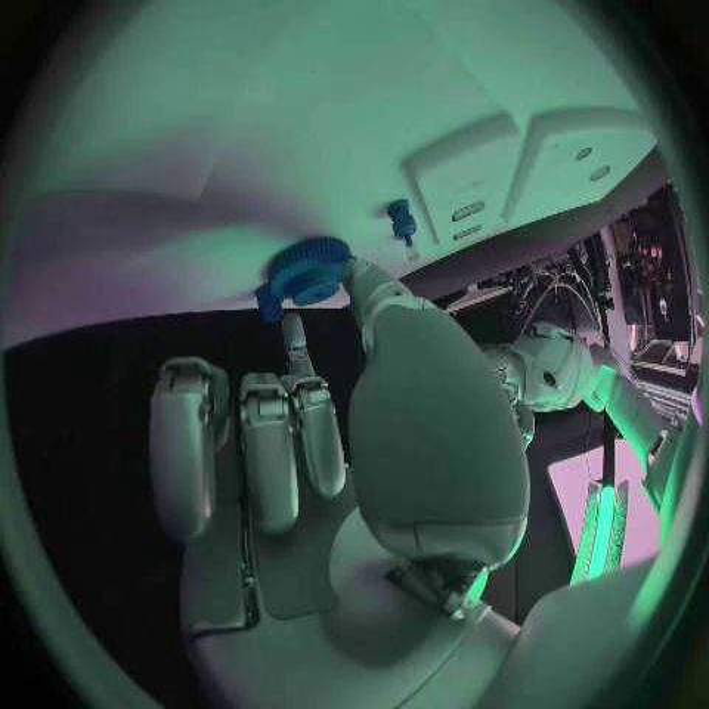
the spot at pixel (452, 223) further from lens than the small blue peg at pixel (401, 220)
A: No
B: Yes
B
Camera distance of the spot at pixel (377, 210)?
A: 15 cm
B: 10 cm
B
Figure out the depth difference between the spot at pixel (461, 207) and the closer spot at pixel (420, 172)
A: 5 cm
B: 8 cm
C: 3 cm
C
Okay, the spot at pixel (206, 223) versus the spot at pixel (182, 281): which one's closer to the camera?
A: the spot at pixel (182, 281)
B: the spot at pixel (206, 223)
B
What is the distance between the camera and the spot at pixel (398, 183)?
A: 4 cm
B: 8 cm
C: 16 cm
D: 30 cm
B
